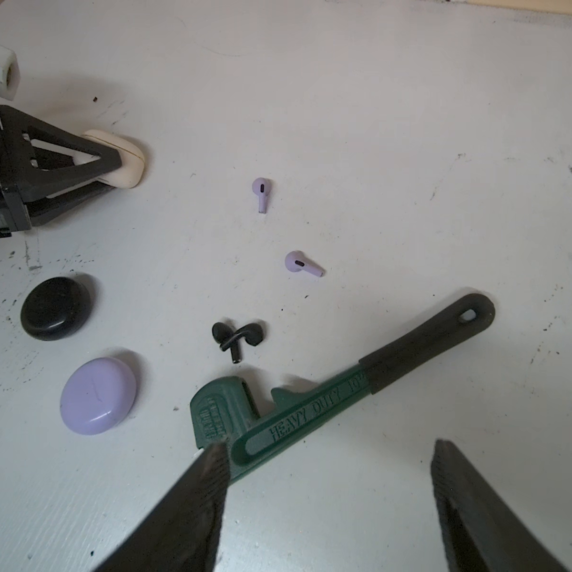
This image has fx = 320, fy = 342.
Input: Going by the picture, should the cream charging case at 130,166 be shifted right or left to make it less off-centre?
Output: right
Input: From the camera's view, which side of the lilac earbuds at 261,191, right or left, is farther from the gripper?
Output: left
